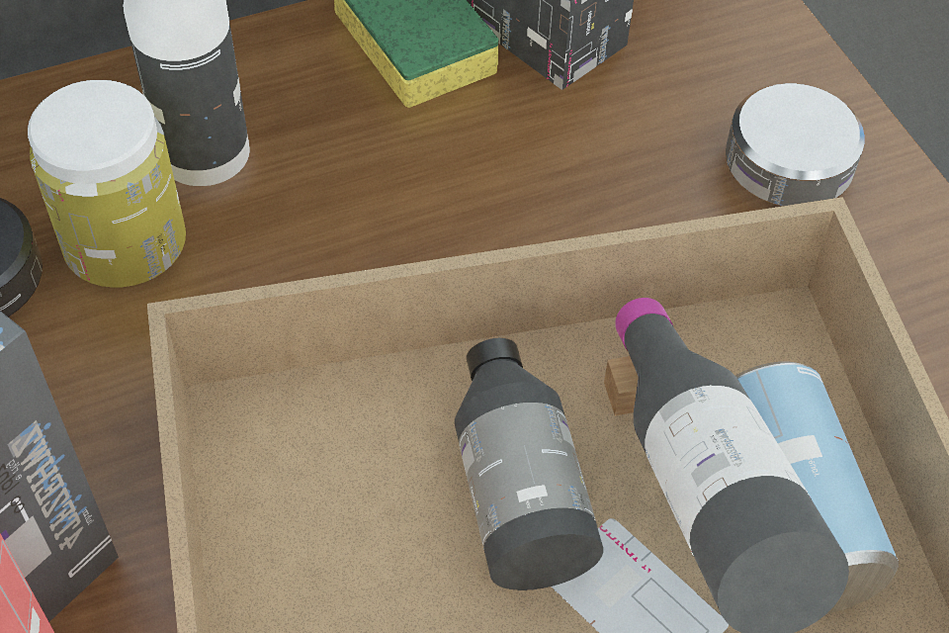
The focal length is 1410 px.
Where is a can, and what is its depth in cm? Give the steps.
Pixel: (794, 144)
Edges: (730, 128), (857, 163)
Apparent span = √((857 − 730)² + (163 − 128)²) = 132 px
Physical span ≈ 8.2 cm
Depth = focal length × physical span / apparent span = 1410 × 8.2 / 132 = 87.6 cm
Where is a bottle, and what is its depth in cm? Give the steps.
Pixel: (729, 484)
Edges: (663, 491), (772, 437)
Apparent span = √((772 − 663)² + (491 − 437)²) = 122 px
Physical span ≈ 5.7 cm
Depth = focal length × physical span / apparent span = 1410 × 5.7 / 122 = 65.9 cm
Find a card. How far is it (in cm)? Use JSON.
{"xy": [637, 591], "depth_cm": 74.8}
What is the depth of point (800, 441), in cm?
72.8
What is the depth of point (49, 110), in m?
0.799
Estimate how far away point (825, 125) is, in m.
0.907
